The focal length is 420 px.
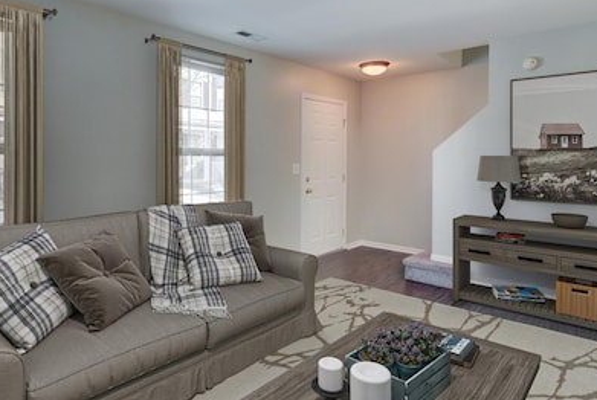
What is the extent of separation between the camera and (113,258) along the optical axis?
7.54 ft

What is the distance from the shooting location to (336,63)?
5011 mm

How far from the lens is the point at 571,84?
3870 mm

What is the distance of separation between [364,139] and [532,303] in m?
3.06

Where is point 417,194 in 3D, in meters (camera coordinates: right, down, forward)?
(1.54, -0.10, 5.76)

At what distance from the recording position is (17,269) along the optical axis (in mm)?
1897

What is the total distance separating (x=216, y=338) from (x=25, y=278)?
1026mm

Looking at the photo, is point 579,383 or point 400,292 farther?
point 400,292

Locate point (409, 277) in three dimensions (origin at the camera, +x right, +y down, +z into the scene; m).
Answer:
(1.15, 0.80, 4.70)

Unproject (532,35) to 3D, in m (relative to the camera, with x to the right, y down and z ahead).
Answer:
(2.15, -1.55, 4.04)

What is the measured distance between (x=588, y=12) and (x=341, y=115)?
2.88m

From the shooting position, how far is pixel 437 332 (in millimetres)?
2048

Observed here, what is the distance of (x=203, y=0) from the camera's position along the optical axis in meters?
2.96

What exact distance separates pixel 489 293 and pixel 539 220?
84 cm

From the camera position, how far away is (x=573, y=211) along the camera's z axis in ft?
13.3

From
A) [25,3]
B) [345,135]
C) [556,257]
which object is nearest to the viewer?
[25,3]

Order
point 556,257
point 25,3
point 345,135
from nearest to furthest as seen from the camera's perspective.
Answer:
point 25,3 < point 556,257 < point 345,135

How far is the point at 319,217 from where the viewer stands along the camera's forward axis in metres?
5.57

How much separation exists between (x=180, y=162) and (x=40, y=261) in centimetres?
180

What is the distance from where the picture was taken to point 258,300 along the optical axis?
2.63 m

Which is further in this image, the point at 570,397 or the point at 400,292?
the point at 400,292

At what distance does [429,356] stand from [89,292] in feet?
5.18

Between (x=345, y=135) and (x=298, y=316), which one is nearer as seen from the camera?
(x=298, y=316)
